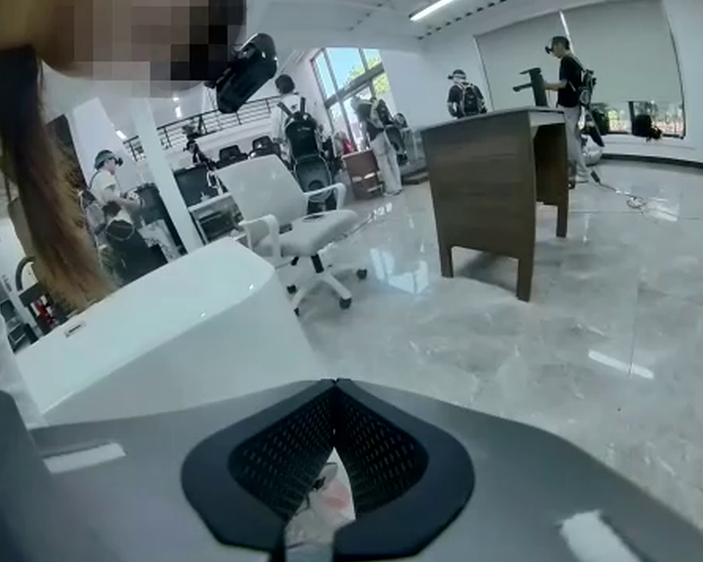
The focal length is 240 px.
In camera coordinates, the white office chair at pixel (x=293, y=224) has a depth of 50 inches.
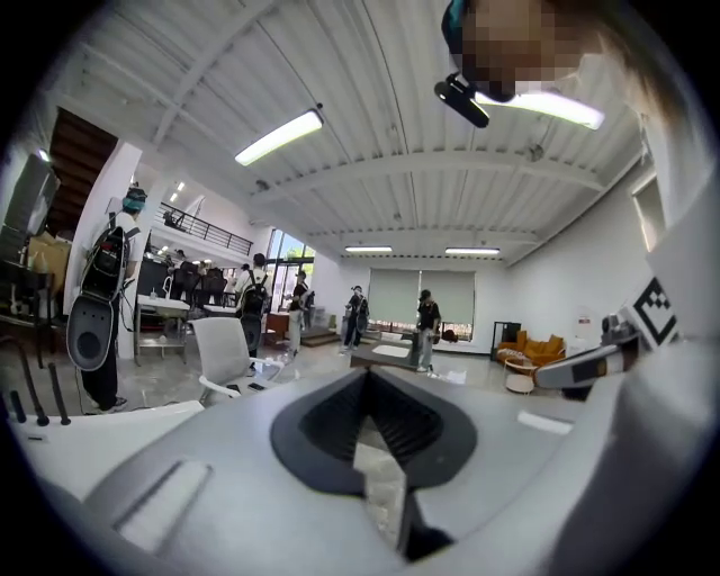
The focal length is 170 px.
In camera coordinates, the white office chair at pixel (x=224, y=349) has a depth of 35 inches.
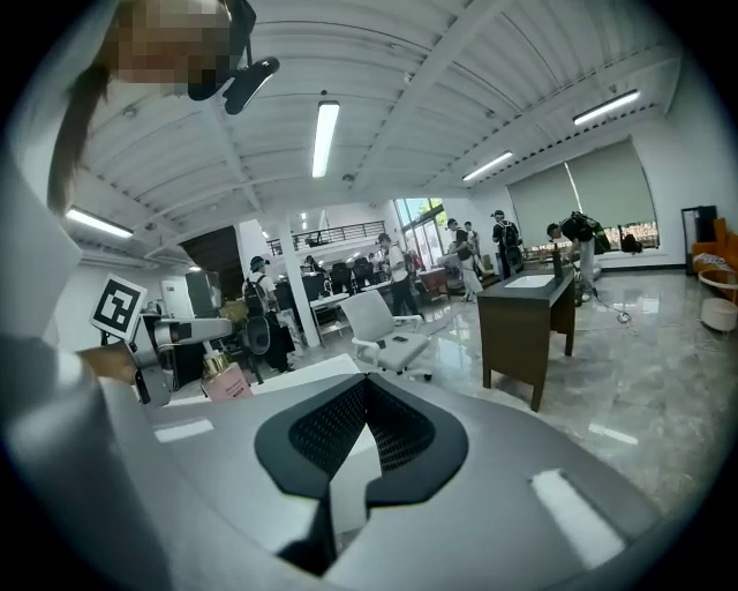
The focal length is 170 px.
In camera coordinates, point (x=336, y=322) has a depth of 128 inches.
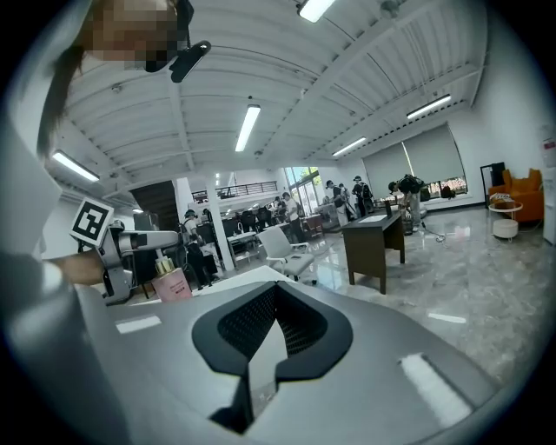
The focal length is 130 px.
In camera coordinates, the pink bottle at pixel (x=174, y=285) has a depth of 8 inches.
